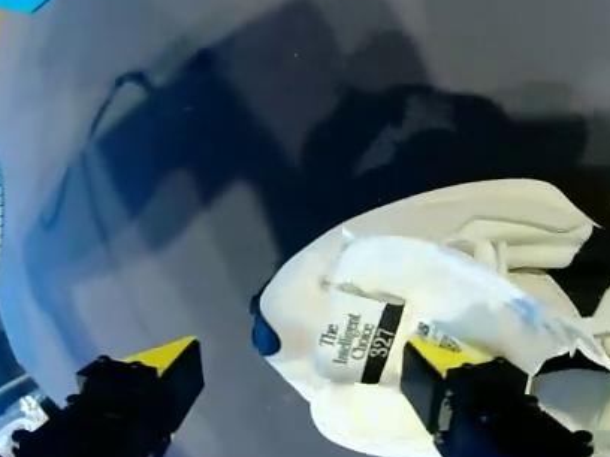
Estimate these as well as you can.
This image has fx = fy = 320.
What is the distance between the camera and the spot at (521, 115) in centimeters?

~11.8 centimeters.

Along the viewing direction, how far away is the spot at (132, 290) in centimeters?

~21.7 centimeters.

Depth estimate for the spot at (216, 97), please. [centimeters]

~16.4 centimeters.

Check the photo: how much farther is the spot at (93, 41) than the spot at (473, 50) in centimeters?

~7.1 centimeters.

